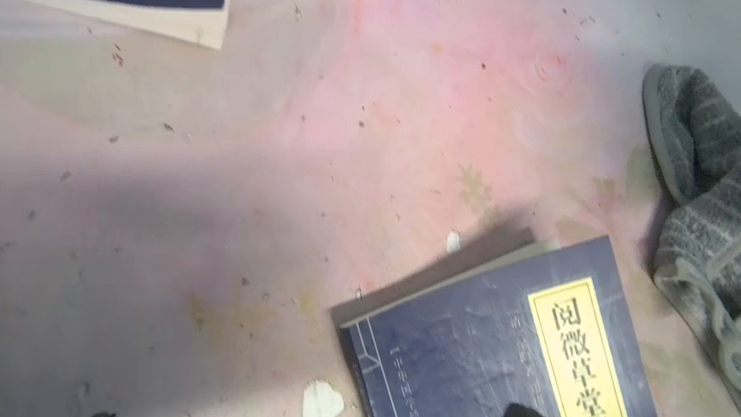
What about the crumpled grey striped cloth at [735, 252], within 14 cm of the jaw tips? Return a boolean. false
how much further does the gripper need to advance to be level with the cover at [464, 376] 5.8 cm
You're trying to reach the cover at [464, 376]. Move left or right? right
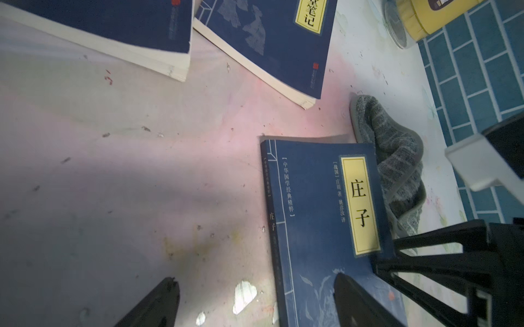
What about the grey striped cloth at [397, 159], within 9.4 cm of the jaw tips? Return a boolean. false
